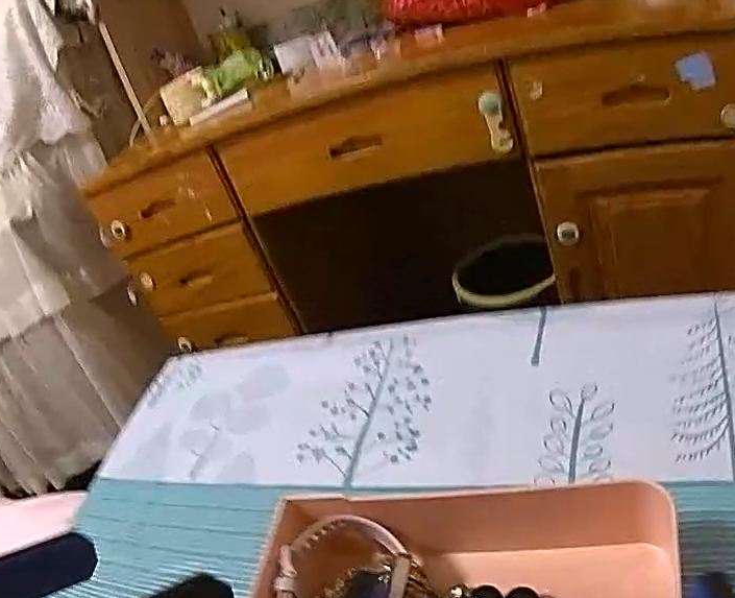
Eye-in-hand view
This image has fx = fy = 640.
Input: Report the depth value at the spot at 227,526. Use mm. Return JSON.
Output: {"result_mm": 366}
Input: Report the depth value at the spot at 250,463. Use mm. Return JSON.
Output: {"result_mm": 405}
Input: Report the depth value at the spot at 517,507. Use mm. Return JSON.
Output: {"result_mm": 249}
Input: Report the depth value at the spot at 433,194. Use mm. Return JSON.
Output: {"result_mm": 1388}
